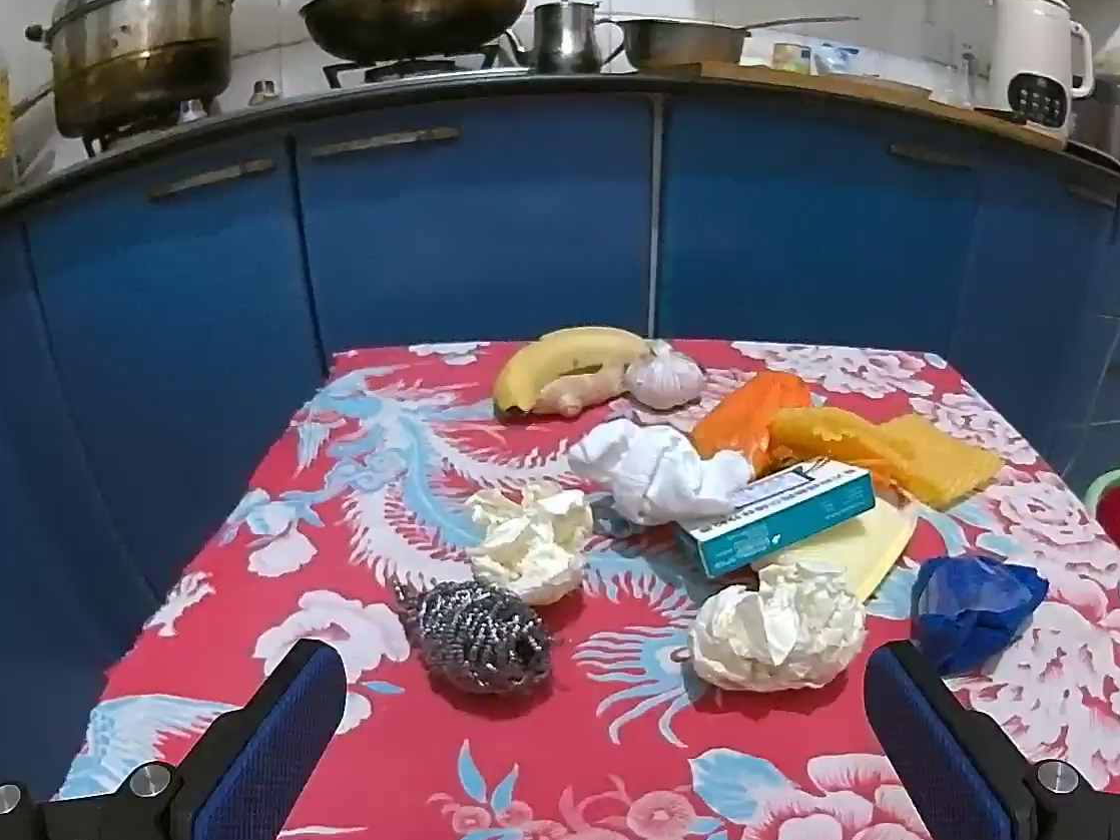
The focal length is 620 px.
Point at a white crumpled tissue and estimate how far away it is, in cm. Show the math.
Location: (655, 468)
Opposite edges: (636, 525), (672, 429)
Apparent span = √((672 − 636)² + (525 − 429)²) = 103 px
True span ≈ 4.8 cm
Depth = focal length × true span ÷ apparent span = 620 × 4.8 ÷ 103 = 28.9 cm
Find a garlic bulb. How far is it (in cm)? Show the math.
Location: (667, 378)
Opposite edges: (642, 404), (688, 358)
Apparent span = √((688 − 642)² + (404 − 358)²) = 65 px
True span ≈ 4.6 cm
Depth = focal length × true span ÷ apparent span = 620 × 4.6 ÷ 65 = 43.9 cm
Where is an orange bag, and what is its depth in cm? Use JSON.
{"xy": [740, 418], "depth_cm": 36.3}
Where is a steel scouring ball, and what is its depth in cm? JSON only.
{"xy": [480, 634], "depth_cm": 21.3}
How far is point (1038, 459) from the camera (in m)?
0.389
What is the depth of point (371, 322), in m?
0.626
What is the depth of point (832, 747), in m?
0.210
